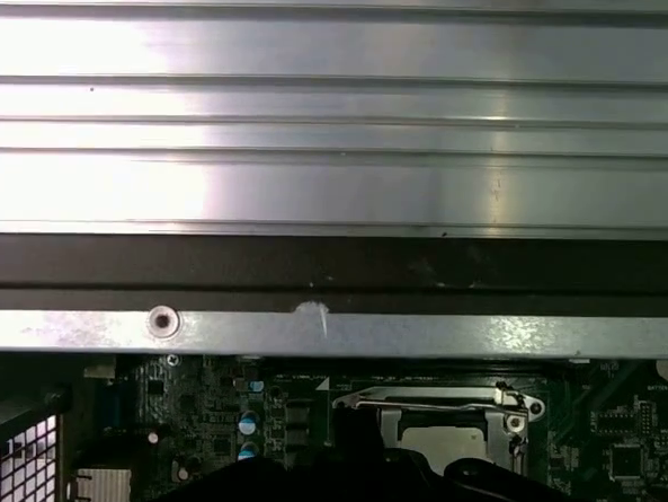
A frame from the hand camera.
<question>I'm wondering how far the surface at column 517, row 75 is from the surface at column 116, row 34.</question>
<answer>22.0 centimeters</answer>
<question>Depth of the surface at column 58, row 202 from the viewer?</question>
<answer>23.2 centimeters</answer>
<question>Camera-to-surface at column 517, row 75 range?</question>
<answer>24.4 centimeters</answer>
